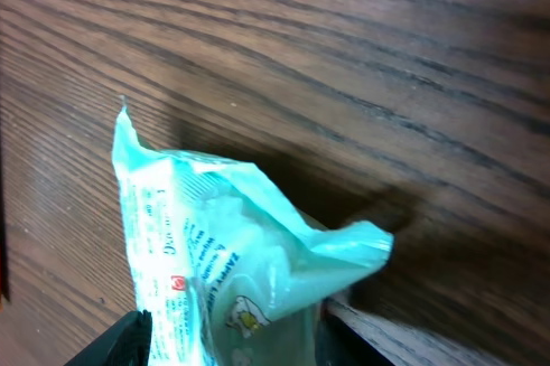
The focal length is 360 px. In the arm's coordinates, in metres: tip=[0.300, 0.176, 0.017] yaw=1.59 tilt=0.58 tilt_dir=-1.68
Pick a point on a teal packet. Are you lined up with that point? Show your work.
Teal packet: at (238, 263)
Where the gripper would land: (232, 332)
Gap right in the picture ~ 0.002 m
Gap up in the picture ~ 0.023 m
Picture right, in the arm's axes = (cos(yaw), sin(yaw)) = (cos(1.59), sin(1.59)) = (-0.019, 1.000)
Picture up, in the arm's axes = (-sin(yaw), cos(yaw)) = (-1.000, -0.019)
Move = gap right * picture right + gap up * picture up = 0.002 * (-0.019, 1.000) + 0.023 * (-1.000, -0.019) = (-0.023, 0.002) m
Target = tip + move = (0.300, 0.176) + (-0.023, 0.002) = (0.277, 0.178) m
Length of the move = sqrt((-0.023)**2 + 0.002**2) = 0.023 m
Lined up (within 0.02 m)? 0.023 >= 0.02, so no
